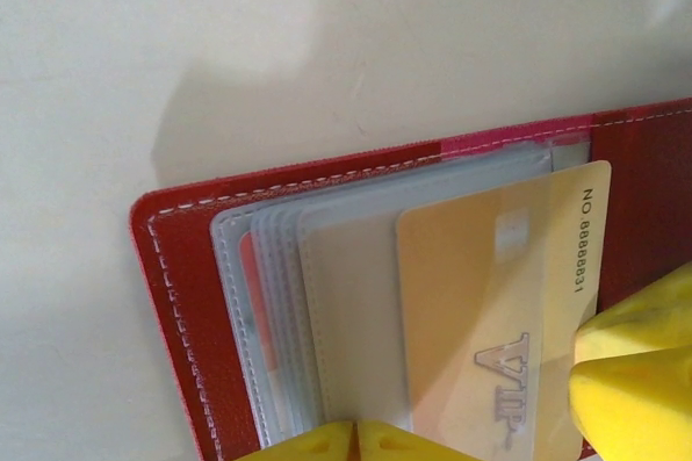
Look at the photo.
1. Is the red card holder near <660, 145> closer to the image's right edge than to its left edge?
Yes.
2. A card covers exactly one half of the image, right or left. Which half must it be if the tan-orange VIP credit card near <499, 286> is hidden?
Right.
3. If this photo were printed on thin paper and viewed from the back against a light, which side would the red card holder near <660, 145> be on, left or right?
Left.
